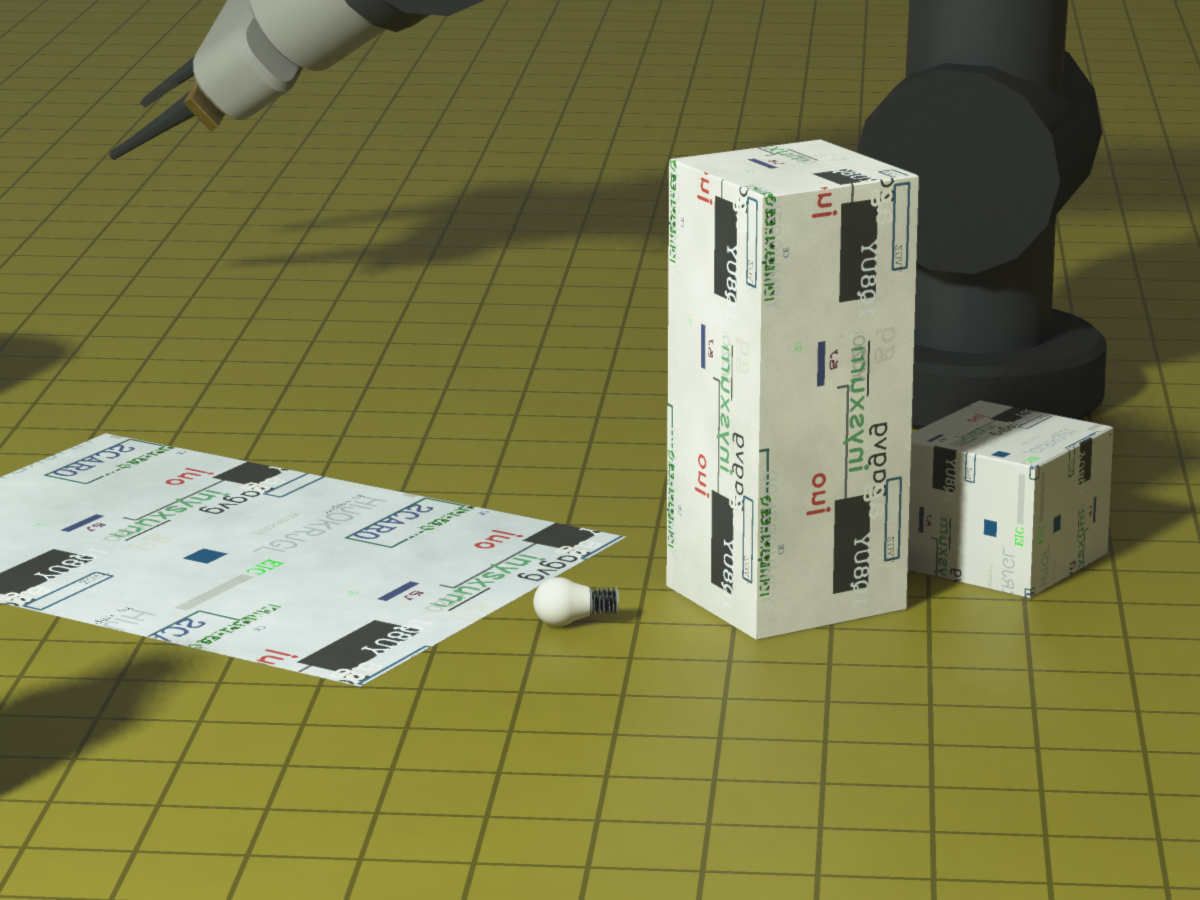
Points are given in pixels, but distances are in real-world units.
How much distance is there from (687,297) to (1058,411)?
1.073 feet

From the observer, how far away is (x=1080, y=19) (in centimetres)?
273.3

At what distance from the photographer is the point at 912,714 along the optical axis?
1386mm

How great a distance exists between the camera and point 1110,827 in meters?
1.283

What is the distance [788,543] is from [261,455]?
1.127 ft

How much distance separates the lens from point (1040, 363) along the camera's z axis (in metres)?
1.723

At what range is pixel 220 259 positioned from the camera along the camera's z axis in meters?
2.046

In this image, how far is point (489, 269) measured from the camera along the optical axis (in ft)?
6.643

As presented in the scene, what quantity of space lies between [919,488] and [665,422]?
24.6cm

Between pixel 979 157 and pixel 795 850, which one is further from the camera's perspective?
pixel 979 157

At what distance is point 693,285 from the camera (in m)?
1.463

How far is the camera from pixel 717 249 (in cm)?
144.1

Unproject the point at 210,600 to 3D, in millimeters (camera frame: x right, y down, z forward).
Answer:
(-167, 64, 1507)

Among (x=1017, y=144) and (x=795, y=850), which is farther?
(x=1017, y=144)

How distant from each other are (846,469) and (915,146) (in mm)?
290

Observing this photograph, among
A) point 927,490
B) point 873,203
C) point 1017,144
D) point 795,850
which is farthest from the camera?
point 1017,144

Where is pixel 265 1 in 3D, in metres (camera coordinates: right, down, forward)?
(-0.170, -0.228, 1.791)
